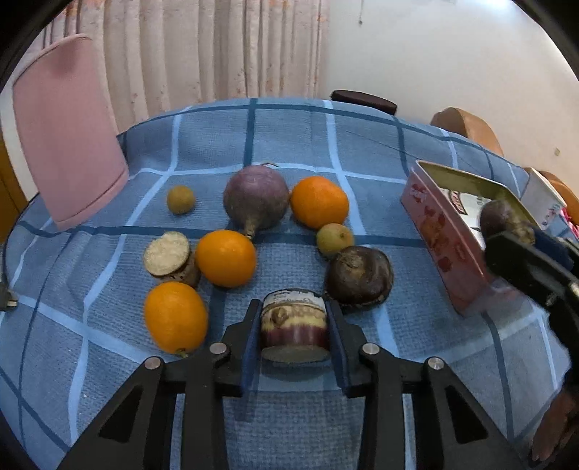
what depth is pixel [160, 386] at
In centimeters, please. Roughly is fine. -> 5 centimeters
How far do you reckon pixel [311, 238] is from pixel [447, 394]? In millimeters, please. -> 140 millimeters
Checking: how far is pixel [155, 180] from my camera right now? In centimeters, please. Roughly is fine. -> 22 centimeters
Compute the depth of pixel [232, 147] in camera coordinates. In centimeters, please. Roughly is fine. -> 24 centimeters
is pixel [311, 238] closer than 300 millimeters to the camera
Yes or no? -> yes
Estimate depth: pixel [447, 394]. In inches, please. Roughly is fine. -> 2 inches
